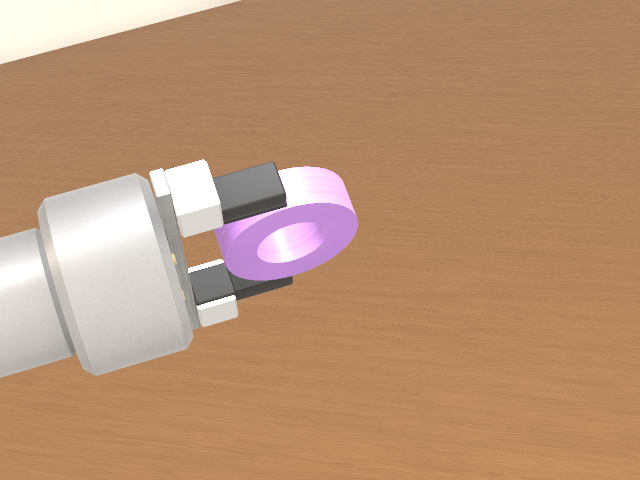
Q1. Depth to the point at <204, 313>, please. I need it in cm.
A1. Roughly 62 centimeters.

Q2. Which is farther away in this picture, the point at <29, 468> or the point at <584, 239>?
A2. The point at <584, 239>.

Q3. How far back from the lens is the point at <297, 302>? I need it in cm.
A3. Roughly 252 centimeters.

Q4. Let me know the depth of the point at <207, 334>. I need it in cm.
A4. Roughly 247 centimeters.

